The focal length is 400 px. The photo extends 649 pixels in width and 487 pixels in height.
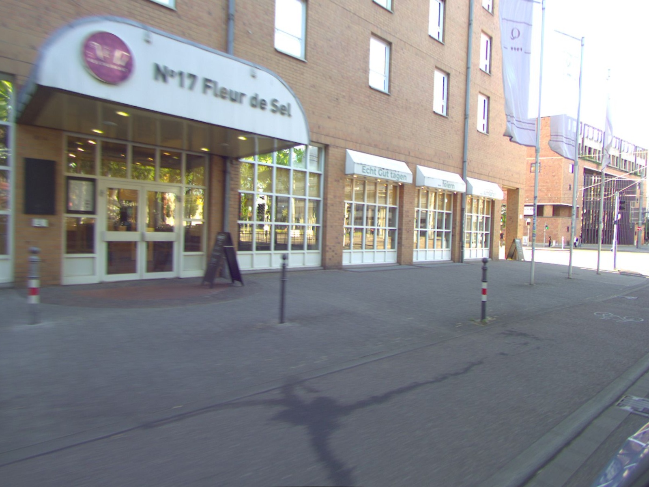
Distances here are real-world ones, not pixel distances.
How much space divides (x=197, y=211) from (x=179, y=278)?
2.20 meters

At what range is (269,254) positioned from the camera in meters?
11.4

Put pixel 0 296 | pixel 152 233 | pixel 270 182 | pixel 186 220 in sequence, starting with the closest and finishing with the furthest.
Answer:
1. pixel 0 296
2. pixel 152 233
3. pixel 186 220
4. pixel 270 182

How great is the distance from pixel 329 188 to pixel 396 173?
9.42ft

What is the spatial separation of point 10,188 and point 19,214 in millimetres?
520

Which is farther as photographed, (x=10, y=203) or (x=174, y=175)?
(x=174, y=175)

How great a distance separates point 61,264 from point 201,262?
3.00 meters

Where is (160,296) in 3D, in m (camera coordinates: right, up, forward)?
(-2.93, -0.92, 7.15)

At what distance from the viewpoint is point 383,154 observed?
14110 millimetres

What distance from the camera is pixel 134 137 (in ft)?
26.7

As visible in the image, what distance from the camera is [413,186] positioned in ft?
50.4

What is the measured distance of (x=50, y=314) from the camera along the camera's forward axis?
18.5 feet

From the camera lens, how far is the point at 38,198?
7.43m

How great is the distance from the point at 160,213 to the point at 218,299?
5.25 m

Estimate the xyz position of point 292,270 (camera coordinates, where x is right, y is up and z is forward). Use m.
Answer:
(-0.92, -0.76, 11.68)

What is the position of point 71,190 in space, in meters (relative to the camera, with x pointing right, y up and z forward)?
(-5.11, 1.04, 8.03)

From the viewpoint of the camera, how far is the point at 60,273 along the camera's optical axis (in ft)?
26.0

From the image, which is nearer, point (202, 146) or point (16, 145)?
point (16, 145)

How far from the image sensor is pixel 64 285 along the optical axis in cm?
788

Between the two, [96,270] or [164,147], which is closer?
[96,270]

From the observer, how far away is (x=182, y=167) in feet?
31.2

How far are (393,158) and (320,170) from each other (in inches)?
133

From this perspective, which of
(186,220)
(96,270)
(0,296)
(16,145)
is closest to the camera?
(0,296)
